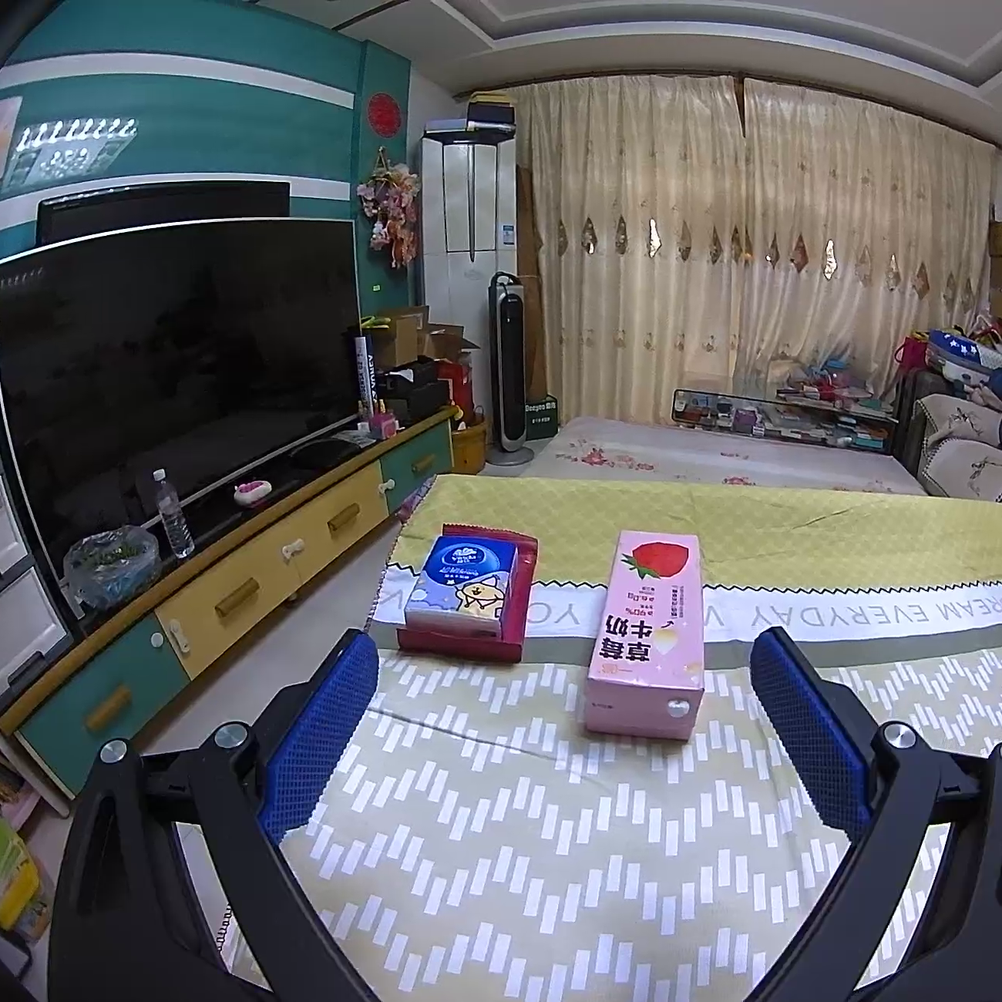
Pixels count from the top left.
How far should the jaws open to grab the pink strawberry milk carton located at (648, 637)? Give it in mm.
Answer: Somewhere near 49 mm.
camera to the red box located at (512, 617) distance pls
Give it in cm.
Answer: Around 26.6 cm.
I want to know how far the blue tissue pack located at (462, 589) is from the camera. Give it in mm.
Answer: 255 mm.
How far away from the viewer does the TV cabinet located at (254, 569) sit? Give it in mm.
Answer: Looks like 1138 mm.
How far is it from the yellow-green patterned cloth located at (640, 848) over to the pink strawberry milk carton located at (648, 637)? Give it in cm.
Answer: About 9.6 cm.
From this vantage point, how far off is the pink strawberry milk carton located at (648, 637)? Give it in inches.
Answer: 8.3 in or so.
